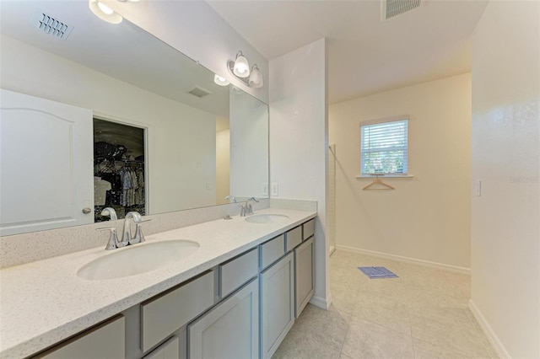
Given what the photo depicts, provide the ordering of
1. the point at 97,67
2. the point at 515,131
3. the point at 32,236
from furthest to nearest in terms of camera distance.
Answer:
the point at 515,131 > the point at 97,67 > the point at 32,236

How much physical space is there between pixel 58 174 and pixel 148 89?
0.66 m

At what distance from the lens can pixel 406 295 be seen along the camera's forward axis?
6.61 ft

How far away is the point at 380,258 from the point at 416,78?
8.20 feet

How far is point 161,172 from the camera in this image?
49.8 inches

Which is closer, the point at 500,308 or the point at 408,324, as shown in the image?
the point at 500,308

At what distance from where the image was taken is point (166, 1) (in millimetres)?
1271

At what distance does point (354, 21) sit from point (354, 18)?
0.03m

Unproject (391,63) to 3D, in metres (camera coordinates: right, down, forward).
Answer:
(1.35, -1.30, 2.23)

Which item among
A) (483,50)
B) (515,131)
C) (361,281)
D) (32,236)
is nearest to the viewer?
(32,236)

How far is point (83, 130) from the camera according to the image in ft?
3.10

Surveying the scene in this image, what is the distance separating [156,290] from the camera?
2.08 ft

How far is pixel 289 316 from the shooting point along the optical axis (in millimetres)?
1436

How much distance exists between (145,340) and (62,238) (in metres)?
0.62

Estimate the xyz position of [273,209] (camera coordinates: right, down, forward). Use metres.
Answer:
(0.04, 0.31, 2.07)

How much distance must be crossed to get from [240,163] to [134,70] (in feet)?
3.46

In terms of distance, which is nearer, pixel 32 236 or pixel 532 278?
pixel 32 236

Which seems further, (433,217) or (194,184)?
(433,217)

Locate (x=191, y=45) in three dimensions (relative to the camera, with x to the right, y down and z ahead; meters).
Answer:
(-0.56, -0.96, 1.42)

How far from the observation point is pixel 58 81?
2.87 feet

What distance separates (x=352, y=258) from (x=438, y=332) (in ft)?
4.77

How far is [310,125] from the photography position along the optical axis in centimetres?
191

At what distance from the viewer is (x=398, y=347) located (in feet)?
4.58
